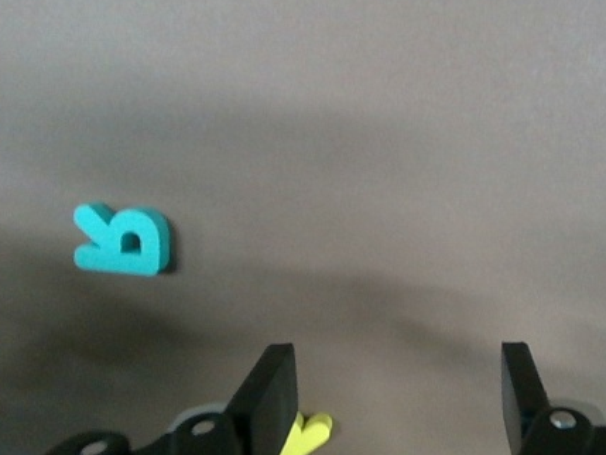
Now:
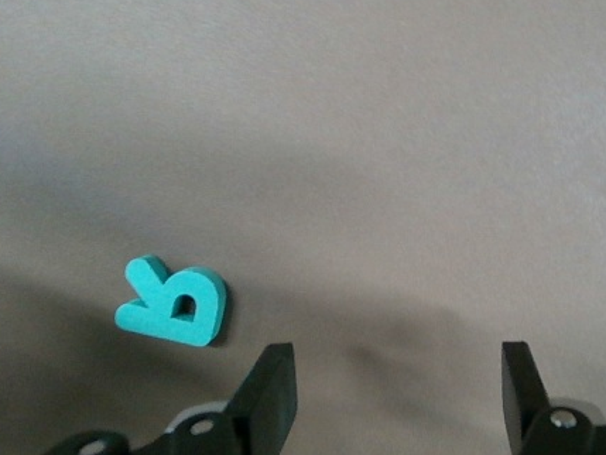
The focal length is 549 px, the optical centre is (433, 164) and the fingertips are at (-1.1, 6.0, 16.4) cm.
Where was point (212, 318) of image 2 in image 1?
[157, 250]
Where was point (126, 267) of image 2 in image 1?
[74, 213]
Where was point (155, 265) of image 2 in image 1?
[100, 209]
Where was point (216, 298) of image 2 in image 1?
[158, 232]
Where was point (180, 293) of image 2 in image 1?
[124, 231]
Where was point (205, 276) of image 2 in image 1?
[145, 214]
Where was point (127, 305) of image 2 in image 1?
[82, 247]
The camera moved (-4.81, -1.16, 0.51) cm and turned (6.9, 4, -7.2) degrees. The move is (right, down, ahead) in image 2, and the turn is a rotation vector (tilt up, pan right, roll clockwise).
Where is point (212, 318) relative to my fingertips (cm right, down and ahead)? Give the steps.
In image 1: (157, 250)
Lens distortion: small
Corrected for the turn = (157, 250) rotated by (-6.9, -4, 7.2) degrees = (86, 284)
Parallax in x = 86 − 212 = -126 px
Pixels from centre = 86 − 433 = -347 px
Depth = (focal length × move right − pixels from centre × move ahead) ÷ parallax = (549 × (-4.81) − (-347) × 0.51) ÷ (-126) = (-2640.69 − (-176.97)) ÷ (-126) = -2463.72 ÷ (-126) = 19.6 cm
Right of the camera = (x − centre x) × depth ÷ focal length = (212 − 433) × 19.6 ÷ 549 = -7.9 cm
Down from the camera = (y − centre y) × depth ÷ focal length = (318 − 164) × 19.6 ÷ 549 = 5.5 cm
From the fingertips = (right, down, depth) − fingertips = (-7.9, 5.5, 19.6) − (-1.1, 6.0, 16.4) = (-6.8, -0.5, 3.2) cm
Between the fingers? no
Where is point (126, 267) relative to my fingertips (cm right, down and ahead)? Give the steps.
In image 1: (74, 213)
Lens distortion: small
Corrected for the turn = (74, 213) rotated by (-6.9, -4, 7.2) degrees = (3, 233)
Parallax in x = 3 − 126 = -123 px
Pixels from centre = 3 − 433 = -430 px
Depth = (focal length × move right − pixels from centre × move ahead) ÷ parallax = (549 × (-4.81) − (-430) × 0.51) ÷ (-123) = (-2640.69 − (-219.3)) ÷ (-123) = -2421.39 ÷ (-123) = 19.7 cm
Right of the camera ≈ -11.2 cm
Down from the camera ≈ 3.7 cm
From the fingertips = (right, down, depth) − fingertips = (-11.2, 3.7, 19.7) − (-1.1, 6.0, 16.4) = (-10.1, -2.3, 3.3) cm
Between the fingers? no
